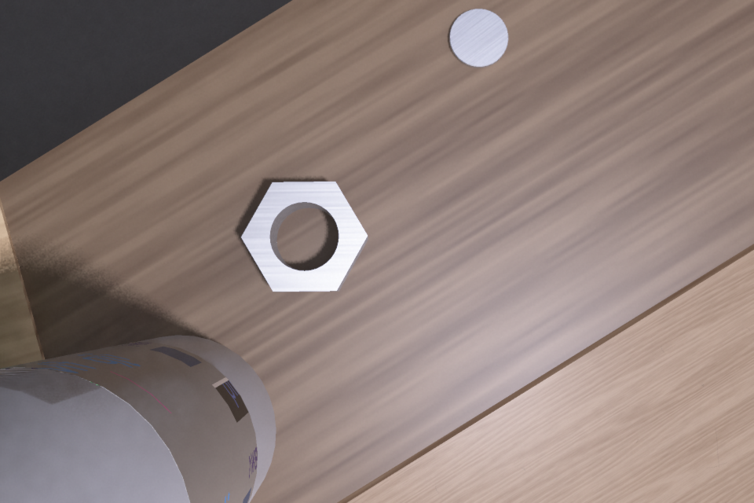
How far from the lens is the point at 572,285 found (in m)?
0.260

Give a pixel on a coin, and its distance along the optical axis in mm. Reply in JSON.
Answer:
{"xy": [478, 38], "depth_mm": 262}

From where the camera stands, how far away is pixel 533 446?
33.59 inches

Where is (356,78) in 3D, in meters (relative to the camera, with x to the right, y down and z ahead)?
(-0.007, -0.055, 0.264)

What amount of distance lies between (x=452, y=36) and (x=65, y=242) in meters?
0.137

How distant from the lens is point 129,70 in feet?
0.793

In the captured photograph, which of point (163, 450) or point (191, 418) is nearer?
point (163, 450)

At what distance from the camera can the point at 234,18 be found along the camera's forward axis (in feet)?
0.825

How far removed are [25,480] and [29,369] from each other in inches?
1.55

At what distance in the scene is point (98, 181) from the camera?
0.262 m

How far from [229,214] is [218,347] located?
0.042 meters

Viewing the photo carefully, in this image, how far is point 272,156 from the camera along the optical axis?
262 mm

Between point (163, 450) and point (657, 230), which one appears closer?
point (163, 450)

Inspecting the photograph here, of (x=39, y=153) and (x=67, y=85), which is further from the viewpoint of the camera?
(x=39, y=153)

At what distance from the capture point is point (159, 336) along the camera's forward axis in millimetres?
260

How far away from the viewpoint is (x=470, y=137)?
0.862ft

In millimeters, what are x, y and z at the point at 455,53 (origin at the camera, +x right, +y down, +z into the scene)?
(25, -62, 262)

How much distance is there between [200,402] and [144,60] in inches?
4.37
